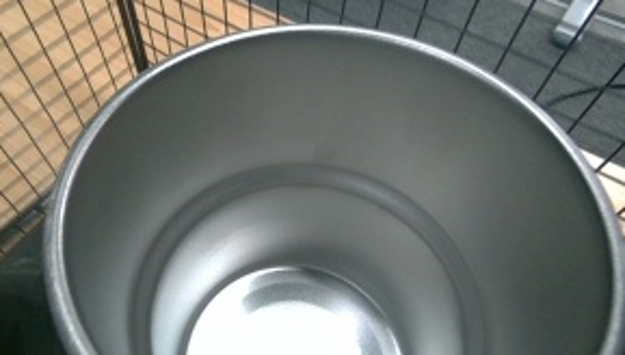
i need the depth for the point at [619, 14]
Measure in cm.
~145.7 centimetres

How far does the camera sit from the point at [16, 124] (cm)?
~26.0 centimetres

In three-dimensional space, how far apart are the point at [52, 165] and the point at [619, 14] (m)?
~1.659 metres

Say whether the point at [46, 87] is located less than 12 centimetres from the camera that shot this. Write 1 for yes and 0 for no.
0

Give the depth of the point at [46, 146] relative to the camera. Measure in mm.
~252 millimetres

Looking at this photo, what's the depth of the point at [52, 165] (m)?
~0.245 metres

